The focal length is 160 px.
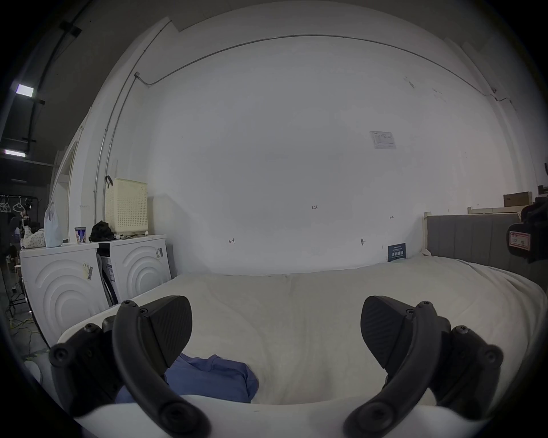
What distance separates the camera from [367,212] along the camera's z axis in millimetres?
1076

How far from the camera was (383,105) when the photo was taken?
3.380ft

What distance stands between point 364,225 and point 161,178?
6.100 feet

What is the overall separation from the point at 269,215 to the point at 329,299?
712 mm

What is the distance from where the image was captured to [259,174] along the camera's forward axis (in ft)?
3.916

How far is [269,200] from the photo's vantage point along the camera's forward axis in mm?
1182

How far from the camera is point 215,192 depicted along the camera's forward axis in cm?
124.8

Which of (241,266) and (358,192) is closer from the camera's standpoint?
(358,192)

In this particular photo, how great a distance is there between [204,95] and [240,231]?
1466mm

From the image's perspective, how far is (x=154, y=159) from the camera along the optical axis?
1366 millimetres

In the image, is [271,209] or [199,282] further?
[271,209]

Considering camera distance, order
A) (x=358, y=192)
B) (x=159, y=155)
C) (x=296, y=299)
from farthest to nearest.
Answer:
(x=159, y=155)
(x=358, y=192)
(x=296, y=299)

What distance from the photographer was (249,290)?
0.843 meters

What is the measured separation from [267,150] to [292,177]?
0.958 ft

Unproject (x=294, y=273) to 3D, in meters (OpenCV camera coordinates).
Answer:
(0.148, 0.396, 1.149)

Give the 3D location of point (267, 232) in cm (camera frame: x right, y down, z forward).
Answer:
(-4.9, 9.3, 118.2)

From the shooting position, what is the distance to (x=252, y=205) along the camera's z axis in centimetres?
120.0

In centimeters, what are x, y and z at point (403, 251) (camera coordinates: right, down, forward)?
(103.2, 25.7, 101.9)

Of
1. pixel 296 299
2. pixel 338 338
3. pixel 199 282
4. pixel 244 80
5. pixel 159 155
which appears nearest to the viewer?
pixel 338 338

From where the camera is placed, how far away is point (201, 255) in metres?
1.267

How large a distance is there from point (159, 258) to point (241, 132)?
48.77 inches

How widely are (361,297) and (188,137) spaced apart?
180.5 centimetres

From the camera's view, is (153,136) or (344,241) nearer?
(344,241)
